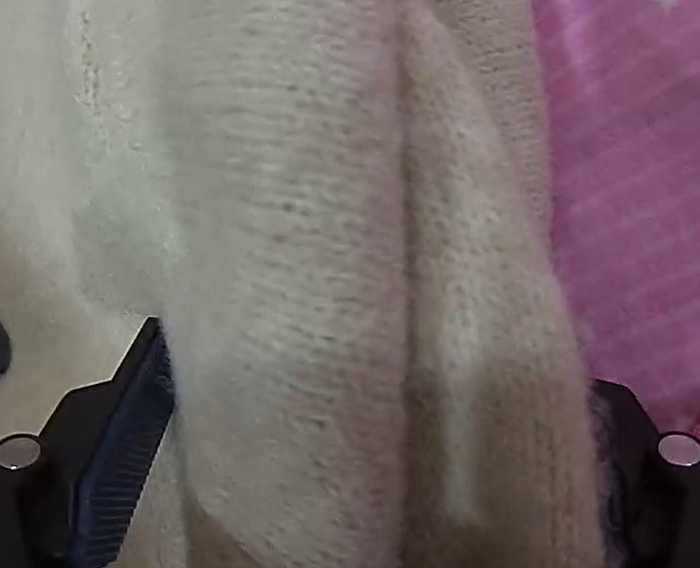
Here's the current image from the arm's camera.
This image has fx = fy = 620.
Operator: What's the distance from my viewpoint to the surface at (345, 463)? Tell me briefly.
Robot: The depth is 8.3 centimeters.
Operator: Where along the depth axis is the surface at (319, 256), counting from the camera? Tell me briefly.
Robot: Depth: 8.3 centimeters.
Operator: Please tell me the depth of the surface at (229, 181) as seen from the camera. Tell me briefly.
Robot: I'd say 8.8 centimeters.
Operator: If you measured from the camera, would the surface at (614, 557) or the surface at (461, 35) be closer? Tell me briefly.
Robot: The surface at (614, 557) is closer.
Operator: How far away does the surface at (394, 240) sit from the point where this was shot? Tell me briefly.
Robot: Its depth is about 8.6 centimeters.
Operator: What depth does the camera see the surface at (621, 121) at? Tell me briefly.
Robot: Its depth is about 10.6 centimeters.
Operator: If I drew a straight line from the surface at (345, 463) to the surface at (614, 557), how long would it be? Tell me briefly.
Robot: Straight line: 4.1 centimeters.
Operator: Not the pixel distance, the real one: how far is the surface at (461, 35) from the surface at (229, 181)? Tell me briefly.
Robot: Just about 4.9 centimeters.
